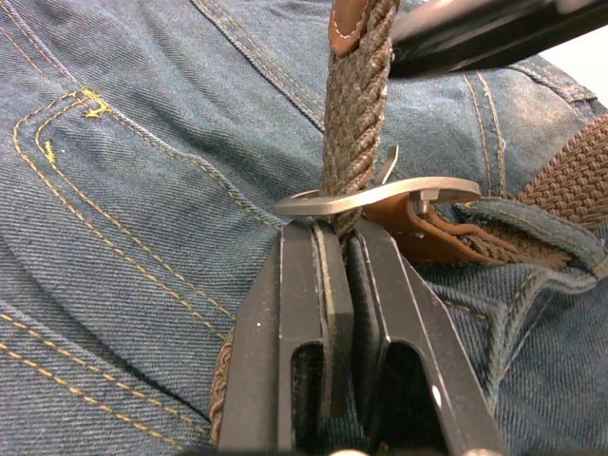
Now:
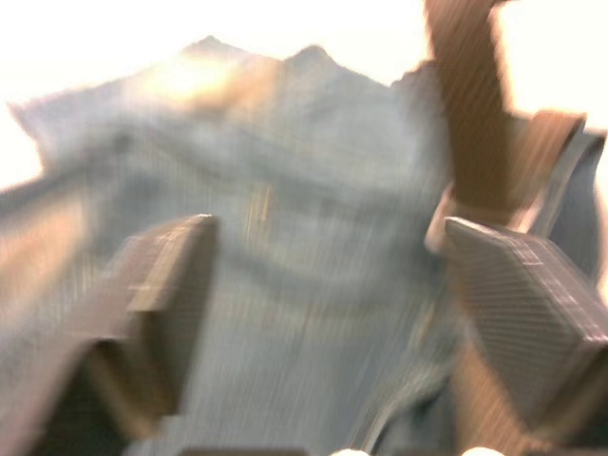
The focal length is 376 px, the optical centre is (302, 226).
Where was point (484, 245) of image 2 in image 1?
on the gripper
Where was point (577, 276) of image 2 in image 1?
on the gripper
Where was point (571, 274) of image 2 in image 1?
on the gripper
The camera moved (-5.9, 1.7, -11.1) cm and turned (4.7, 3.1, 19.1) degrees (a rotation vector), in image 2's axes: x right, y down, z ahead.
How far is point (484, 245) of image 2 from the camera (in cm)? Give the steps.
Same point in image 1: it moves with the camera, so can't triangulate
Estimated depth ≈ 7.1 cm
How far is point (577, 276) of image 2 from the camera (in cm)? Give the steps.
Same point in image 1: it moves with the camera, so can't triangulate
Estimated depth ≈ 5.5 cm
